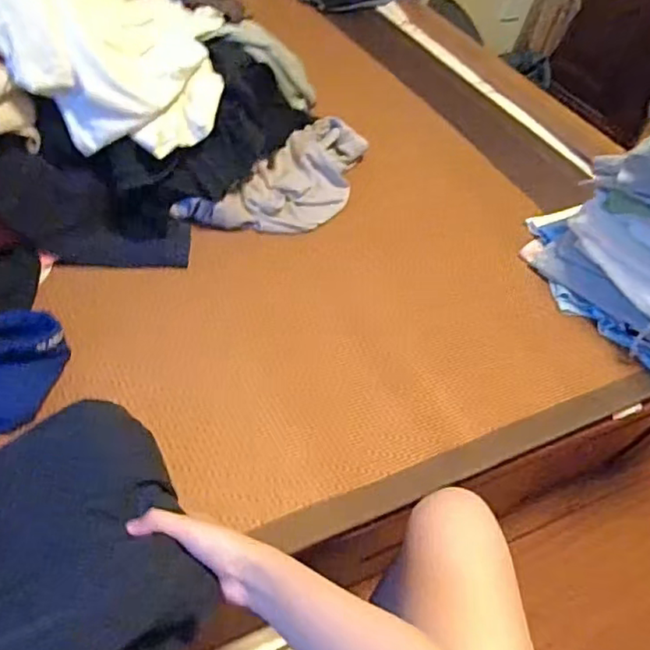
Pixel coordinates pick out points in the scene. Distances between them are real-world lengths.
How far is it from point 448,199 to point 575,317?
59.0cm

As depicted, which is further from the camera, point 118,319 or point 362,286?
point 362,286

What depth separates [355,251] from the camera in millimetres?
980

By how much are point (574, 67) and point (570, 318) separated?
1768mm

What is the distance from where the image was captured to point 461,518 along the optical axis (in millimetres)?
626

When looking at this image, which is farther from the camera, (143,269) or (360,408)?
(143,269)

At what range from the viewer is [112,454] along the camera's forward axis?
1.784 ft

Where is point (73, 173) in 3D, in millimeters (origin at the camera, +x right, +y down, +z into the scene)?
(-375, -227, 821)

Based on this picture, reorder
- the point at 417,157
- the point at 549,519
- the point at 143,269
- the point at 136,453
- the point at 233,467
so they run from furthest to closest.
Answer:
the point at 417,157
the point at 549,519
the point at 143,269
the point at 233,467
the point at 136,453

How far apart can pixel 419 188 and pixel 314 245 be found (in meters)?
0.630

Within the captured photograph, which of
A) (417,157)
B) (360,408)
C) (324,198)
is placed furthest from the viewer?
(417,157)

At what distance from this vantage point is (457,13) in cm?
216.6

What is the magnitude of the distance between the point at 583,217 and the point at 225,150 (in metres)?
0.566

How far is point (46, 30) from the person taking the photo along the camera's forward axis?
690 mm

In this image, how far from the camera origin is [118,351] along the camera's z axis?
0.777 m

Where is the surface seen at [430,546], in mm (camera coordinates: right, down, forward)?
(104, 225, 609)

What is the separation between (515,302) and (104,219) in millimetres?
654

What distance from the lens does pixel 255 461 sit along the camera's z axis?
71.3cm

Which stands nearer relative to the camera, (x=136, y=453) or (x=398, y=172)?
(x=136, y=453)

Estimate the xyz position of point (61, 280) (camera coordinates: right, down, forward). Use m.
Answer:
(-0.399, -0.068, 0.833)

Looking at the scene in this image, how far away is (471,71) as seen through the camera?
1463 millimetres

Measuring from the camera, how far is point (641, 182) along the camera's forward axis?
2.737 feet

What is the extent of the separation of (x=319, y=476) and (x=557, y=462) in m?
0.661
